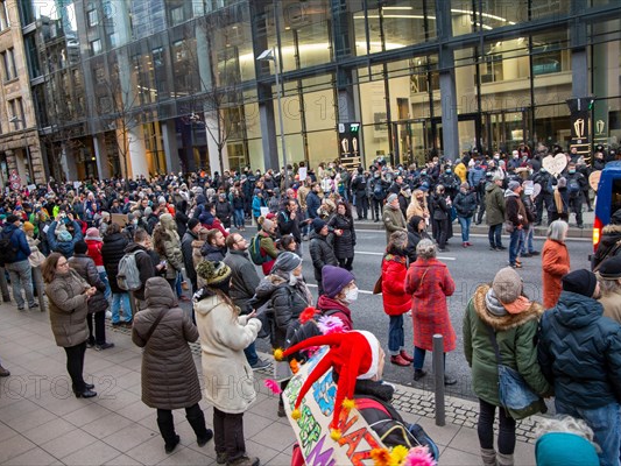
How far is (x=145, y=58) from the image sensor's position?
39.1m

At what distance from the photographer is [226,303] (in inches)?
190

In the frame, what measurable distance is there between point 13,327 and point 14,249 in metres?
1.52

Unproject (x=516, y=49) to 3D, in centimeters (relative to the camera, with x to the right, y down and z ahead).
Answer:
(911, -811, 2470)

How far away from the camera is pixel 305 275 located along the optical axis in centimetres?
1270

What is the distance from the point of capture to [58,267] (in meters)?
6.58

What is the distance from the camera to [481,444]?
472 centimetres

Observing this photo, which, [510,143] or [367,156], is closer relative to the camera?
[510,143]

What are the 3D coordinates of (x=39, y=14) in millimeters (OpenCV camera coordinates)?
(-22749, -18306, 46397)

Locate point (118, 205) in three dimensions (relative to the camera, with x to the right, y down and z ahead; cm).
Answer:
(-732, -104, 2112)

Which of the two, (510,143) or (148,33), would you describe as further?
(148,33)

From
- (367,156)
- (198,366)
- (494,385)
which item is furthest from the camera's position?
(367,156)

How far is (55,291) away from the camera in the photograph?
21.5 feet

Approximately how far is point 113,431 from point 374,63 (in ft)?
83.2

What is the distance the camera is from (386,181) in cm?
1881

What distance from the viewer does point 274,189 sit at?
22.5 meters

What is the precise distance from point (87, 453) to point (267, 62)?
29692 millimetres

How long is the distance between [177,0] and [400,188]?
1026 inches

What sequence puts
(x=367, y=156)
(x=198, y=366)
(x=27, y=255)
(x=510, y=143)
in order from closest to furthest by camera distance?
(x=198, y=366), (x=27, y=255), (x=510, y=143), (x=367, y=156)

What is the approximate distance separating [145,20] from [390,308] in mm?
37308

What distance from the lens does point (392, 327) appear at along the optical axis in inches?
279

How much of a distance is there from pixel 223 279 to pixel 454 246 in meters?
10.3

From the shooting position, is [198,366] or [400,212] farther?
[400,212]
